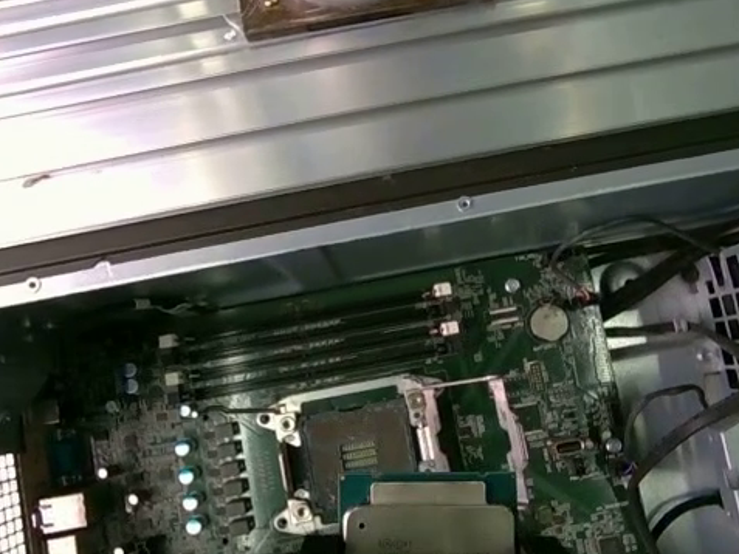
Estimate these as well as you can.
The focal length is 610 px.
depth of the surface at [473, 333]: 0.333 m
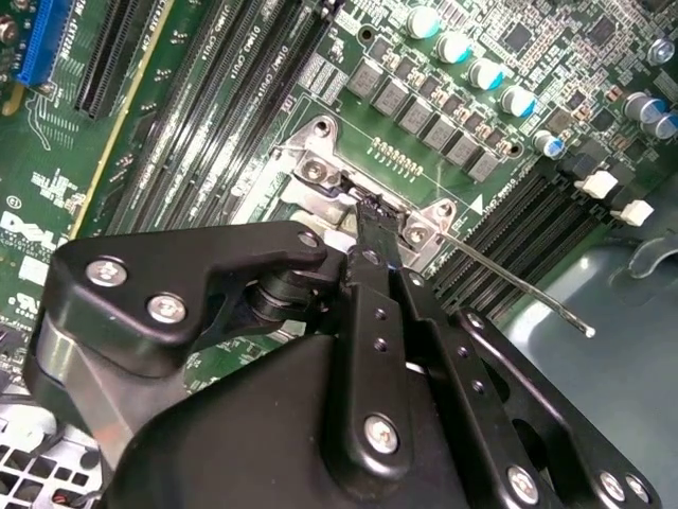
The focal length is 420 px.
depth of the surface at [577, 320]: 0.162 m
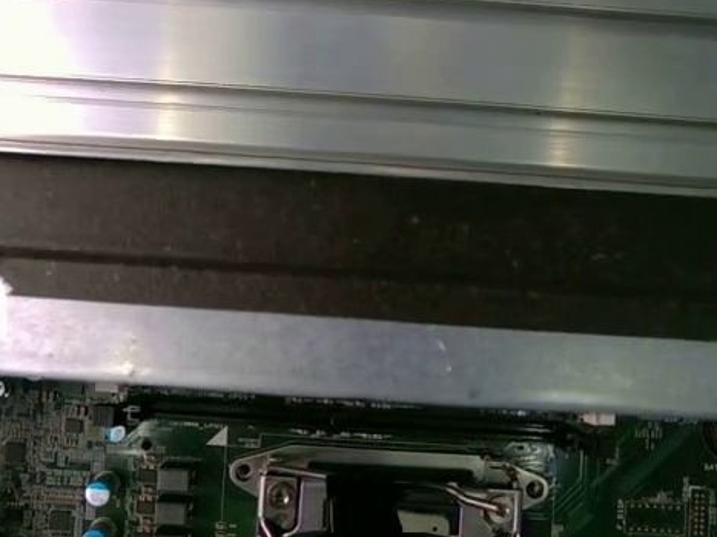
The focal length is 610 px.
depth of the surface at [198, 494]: 0.195 m
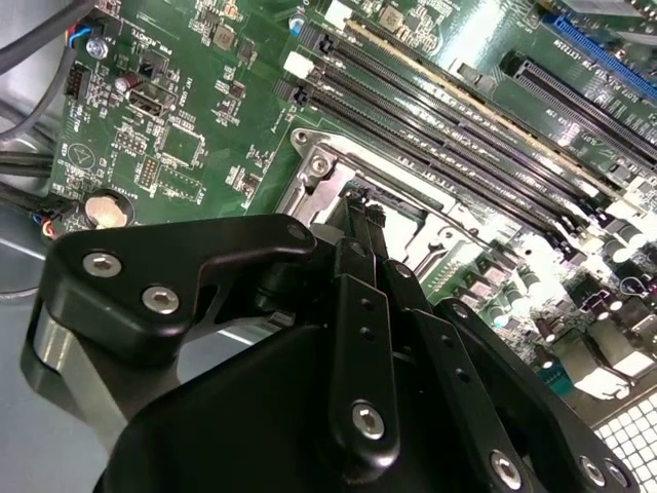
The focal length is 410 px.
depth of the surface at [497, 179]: 0.179 m
